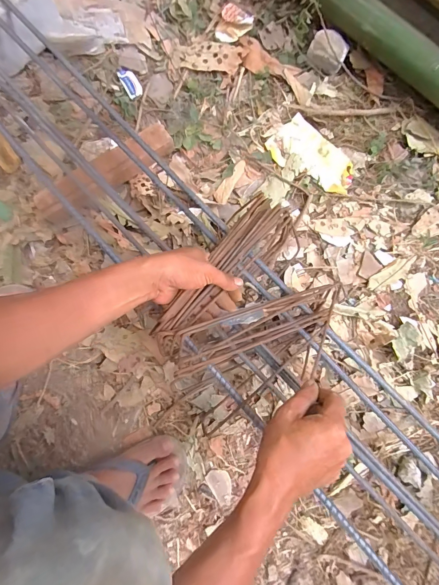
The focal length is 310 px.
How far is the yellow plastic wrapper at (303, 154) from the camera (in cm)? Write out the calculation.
Edges: (276, 130), (347, 193)
Real size: about 19.7 cm
Size in the image = sqrt((347 - 276)^2 + (193 - 130)^2) = 95 px
Distance = focal length * real size / size in the image = 310 * 19.7 / 95 = 64.3 cm
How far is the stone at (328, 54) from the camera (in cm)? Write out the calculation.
Edges: (337, 32), (318, 70)
Real size: about 8.8 cm
Size in the image = sqrt((337 - 318)^2 + (70 - 32)^2) = 42 px
Distance = focal length * real size / size in the image = 310 * 8.8 / 42 = 65.0 cm
